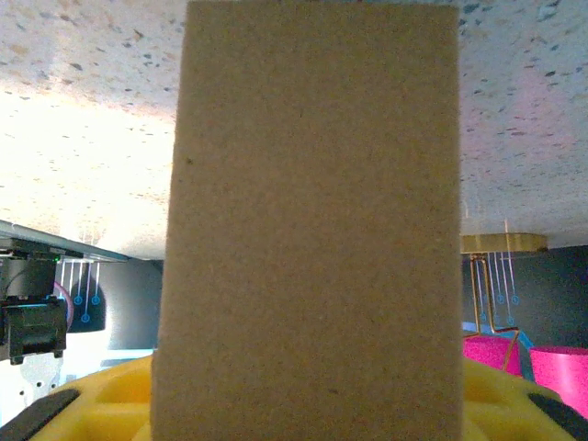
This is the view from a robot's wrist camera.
Seen from the camera, the surface at [17, 270] lies at a depth of 47.5 cm.
The distance between the lens and the surface at [119, 73] is 9.4 cm.
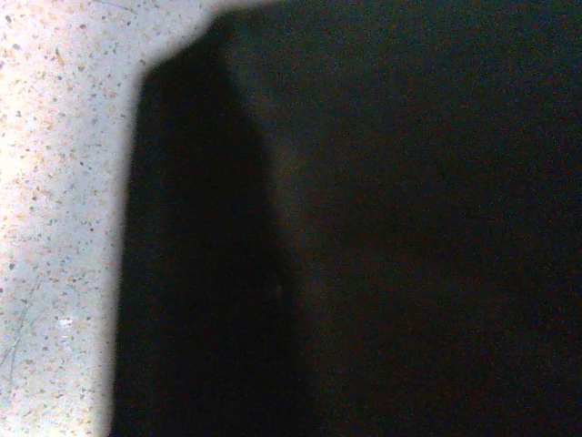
Seen from the camera, the surface at [72, 310] lies at a depth of 25.5 cm.
The distance between the lens and the surface at [10, 123] is 20.9 cm.
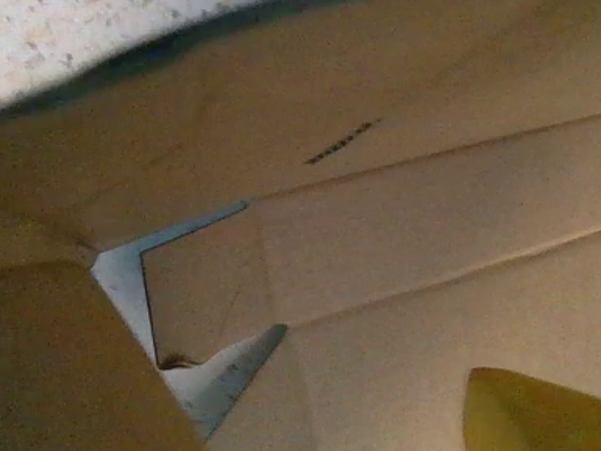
Seen from the camera, the surface at [131, 203] lies at a depth of 14.6 cm.
The distance between the lens and the surface at [188, 289] is 17.3 cm.
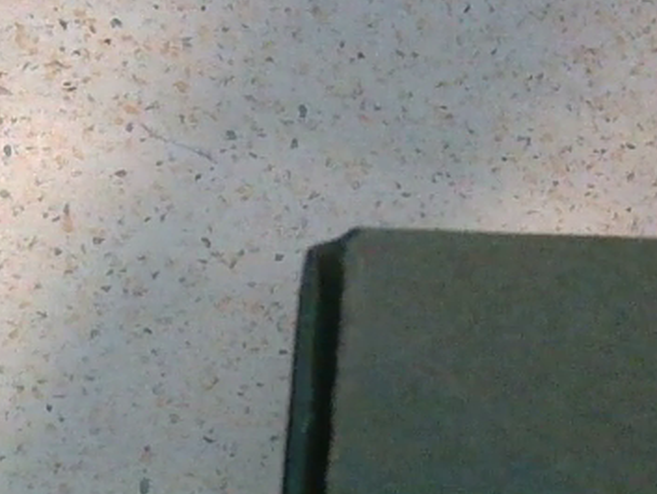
Seen from the camera, the surface at [23, 366] lies at a depth of 23.6 cm.
The distance between the lens and the surface at [631, 224] is 29.0 cm.
